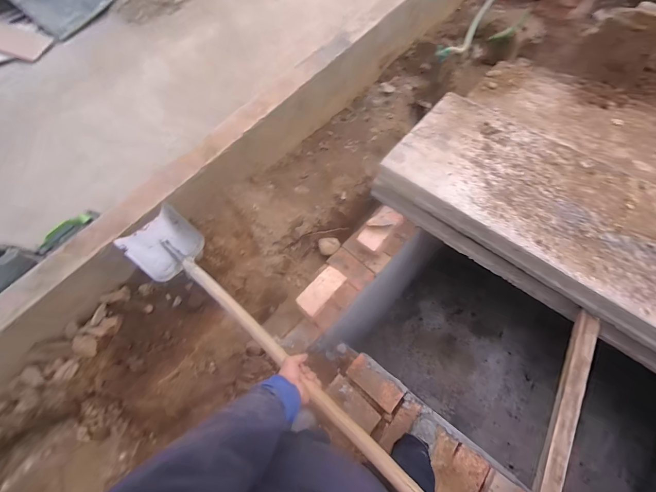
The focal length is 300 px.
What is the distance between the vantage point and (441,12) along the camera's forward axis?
2004 mm

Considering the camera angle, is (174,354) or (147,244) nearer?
(147,244)

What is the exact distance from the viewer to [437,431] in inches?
45.16

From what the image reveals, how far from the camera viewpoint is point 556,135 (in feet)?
5.178

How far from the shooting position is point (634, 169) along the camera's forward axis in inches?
54.71

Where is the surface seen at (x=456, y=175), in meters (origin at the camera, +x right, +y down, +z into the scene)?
(0.564, -0.311, 1.314)

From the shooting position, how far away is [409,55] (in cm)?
192.6

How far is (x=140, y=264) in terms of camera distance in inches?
40.06

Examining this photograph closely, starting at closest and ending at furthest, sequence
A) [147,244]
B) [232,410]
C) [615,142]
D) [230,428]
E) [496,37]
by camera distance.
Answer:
[230,428], [232,410], [147,244], [615,142], [496,37]

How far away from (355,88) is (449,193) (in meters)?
0.930

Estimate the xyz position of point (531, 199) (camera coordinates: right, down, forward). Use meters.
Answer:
(0.840, -0.190, 1.236)

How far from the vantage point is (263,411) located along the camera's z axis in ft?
1.393

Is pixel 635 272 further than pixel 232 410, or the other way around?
pixel 635 272

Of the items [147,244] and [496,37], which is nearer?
[147,244]

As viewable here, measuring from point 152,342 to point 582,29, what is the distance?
10.139ft

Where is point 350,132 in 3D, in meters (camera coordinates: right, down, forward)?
(0.132, -0.654, 1.725)

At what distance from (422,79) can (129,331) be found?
2.067m

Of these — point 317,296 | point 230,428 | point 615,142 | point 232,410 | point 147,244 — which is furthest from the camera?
point 615,142

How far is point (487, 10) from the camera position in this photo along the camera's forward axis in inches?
78.99

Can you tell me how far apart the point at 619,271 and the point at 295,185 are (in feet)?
4.574

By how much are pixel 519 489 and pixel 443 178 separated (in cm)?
114.8

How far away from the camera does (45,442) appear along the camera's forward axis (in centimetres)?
119.4

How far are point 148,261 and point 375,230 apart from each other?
0.976 m
